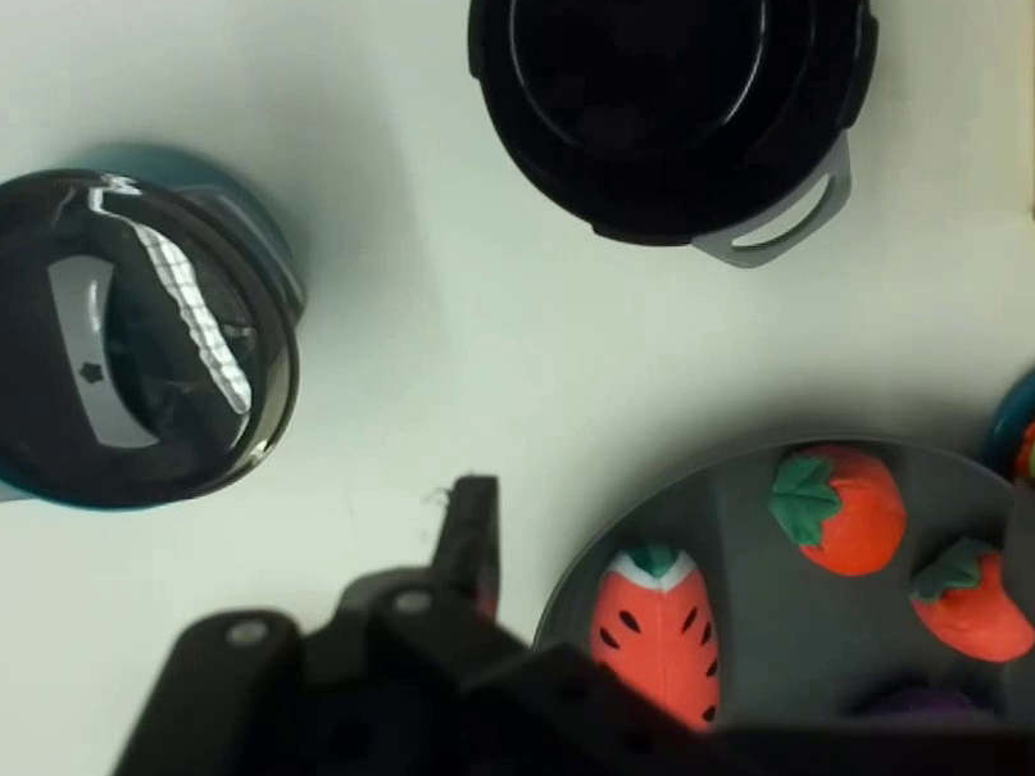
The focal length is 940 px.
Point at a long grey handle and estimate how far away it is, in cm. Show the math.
Location: (753, 254)
Endpoints: (720, 260), (849, 169)
Size in the image = sqrt((849 - 720)**2 + (260 - 169)**2) = 158 px
Real size ~ 4.8 cm
Depth = focal length * real size / size in the image = 940 * 4.8 / 158 = 28.6 cm
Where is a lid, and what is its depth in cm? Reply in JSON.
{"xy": [92, 316], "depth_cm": 27.4}
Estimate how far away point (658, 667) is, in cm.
39.2
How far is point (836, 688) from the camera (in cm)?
46.6
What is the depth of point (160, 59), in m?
0.337
